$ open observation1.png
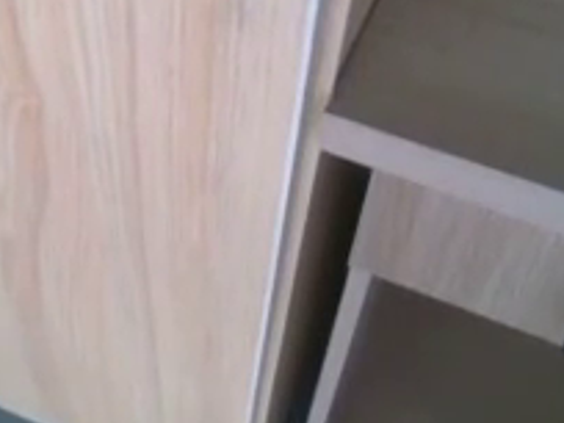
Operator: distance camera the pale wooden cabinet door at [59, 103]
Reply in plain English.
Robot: It's roughly 50.8 cm from the lens.
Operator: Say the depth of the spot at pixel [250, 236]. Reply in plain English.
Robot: The spot at pixel [250, 236] sits about 55.0 cm away.
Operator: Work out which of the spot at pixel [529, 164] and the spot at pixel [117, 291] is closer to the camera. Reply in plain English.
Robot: The spot at pixel [529, 164] is nearer.
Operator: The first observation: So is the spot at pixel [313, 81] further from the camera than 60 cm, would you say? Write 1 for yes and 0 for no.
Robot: 0
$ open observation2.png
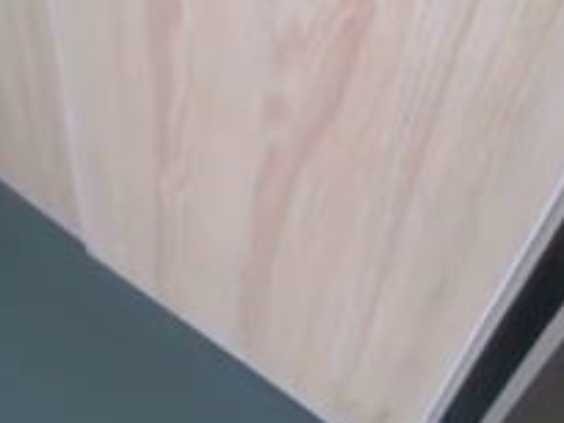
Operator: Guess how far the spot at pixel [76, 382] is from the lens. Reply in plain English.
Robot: 107.6 cm or so.
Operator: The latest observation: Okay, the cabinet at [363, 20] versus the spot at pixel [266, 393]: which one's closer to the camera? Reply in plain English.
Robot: The cabinet at [363, 20] is closer to the camera.
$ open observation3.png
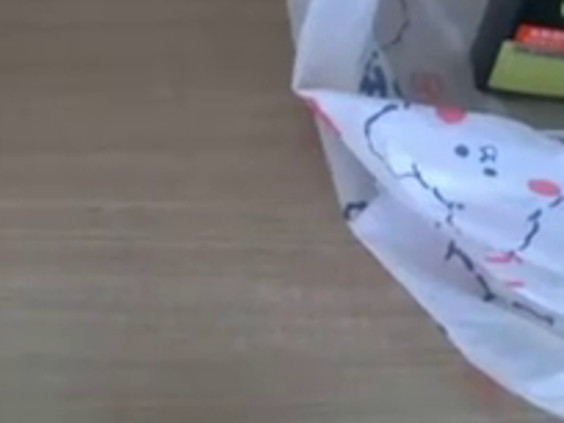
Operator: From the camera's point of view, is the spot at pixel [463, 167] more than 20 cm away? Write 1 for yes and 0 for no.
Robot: 1
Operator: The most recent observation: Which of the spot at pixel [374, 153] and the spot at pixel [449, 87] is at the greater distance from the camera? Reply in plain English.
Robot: The spot at pixel [449, 87] is deeper.
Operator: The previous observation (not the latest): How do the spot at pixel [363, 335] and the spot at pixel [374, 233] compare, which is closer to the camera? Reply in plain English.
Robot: It's the spot at pixel [374, 233].
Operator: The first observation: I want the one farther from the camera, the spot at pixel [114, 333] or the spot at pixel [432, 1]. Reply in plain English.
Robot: It's the spot at pixel [114, 333].
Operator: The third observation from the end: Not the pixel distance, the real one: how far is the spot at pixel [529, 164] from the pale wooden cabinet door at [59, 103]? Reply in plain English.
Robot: I'd say 25.4 cm.
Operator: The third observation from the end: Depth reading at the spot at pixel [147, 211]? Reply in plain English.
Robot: 56.5 cm, roughly.
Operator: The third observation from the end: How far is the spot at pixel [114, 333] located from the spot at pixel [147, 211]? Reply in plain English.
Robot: Estimated: 19.2 cm.
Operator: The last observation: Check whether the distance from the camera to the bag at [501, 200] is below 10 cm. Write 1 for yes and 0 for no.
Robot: 0
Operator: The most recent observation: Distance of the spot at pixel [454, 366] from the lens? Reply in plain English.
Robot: I'd say 38.1 cm.
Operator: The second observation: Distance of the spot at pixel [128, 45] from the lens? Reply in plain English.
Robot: It's roughly 74.2 cm from the lens.
